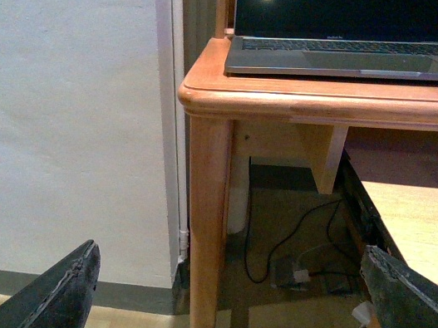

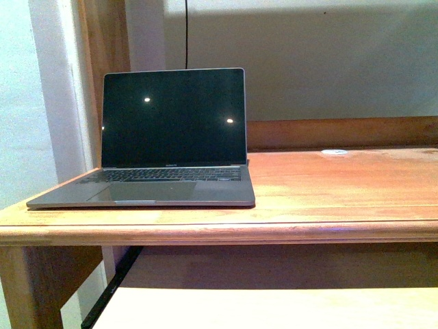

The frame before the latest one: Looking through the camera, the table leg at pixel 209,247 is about 41 centimeters away.
